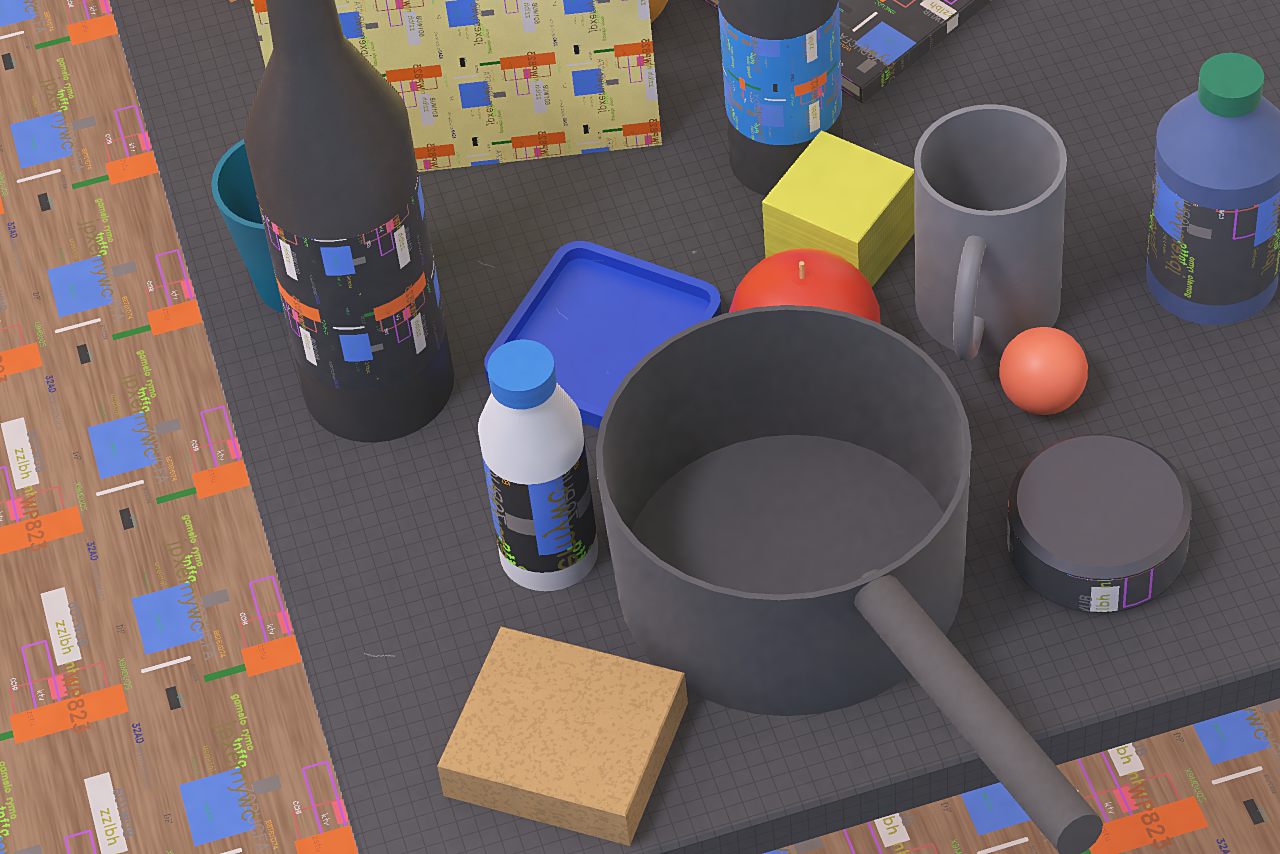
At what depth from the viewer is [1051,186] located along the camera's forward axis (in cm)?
157.6

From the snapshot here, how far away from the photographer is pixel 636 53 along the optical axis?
1699 millimetres

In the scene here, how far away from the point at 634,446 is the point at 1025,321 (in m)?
0.214

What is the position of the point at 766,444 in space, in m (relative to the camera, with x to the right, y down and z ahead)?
(0.062, 0.009, 1.618)

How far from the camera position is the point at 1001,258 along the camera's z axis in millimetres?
1591

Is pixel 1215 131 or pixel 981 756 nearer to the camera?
pixel 981 756

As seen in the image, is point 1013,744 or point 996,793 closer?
point 1013,744

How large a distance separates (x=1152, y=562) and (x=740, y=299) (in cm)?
24.0

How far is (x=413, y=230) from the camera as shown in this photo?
155.1 cm

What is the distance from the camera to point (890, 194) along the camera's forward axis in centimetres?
165.7

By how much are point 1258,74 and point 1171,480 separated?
0.642 feet

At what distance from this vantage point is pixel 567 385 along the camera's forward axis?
5.419 feet

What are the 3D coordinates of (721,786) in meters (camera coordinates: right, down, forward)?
(0.037, 0.163, 1.502)

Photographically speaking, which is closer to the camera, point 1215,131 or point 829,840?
point 1215,131

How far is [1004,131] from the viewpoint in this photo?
1621 millimetres

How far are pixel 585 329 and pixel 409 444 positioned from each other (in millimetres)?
110

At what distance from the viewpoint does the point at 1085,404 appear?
1.625m
